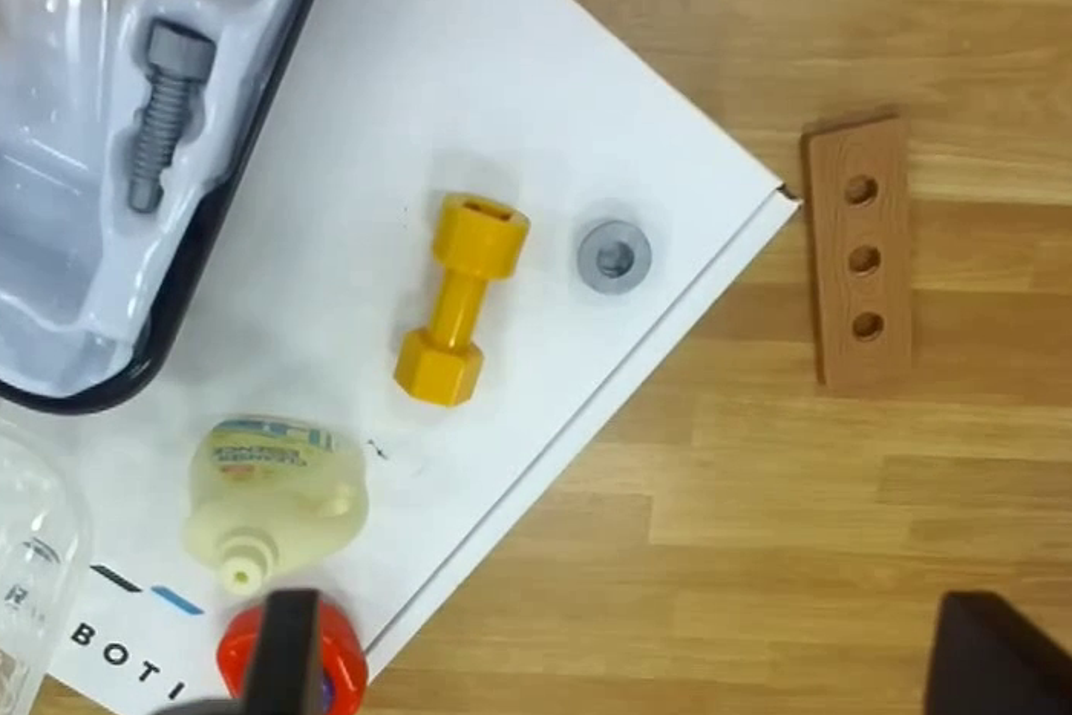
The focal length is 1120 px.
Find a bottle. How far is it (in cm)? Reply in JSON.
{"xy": [274, 469], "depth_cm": 36.5}
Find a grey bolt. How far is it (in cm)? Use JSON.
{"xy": [179, 48], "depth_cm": 30.5}
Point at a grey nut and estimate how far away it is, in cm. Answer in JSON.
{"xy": [614, 254], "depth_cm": 38.0}
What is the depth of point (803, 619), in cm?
57.6
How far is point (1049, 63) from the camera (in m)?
0.46
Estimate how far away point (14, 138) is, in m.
0.35
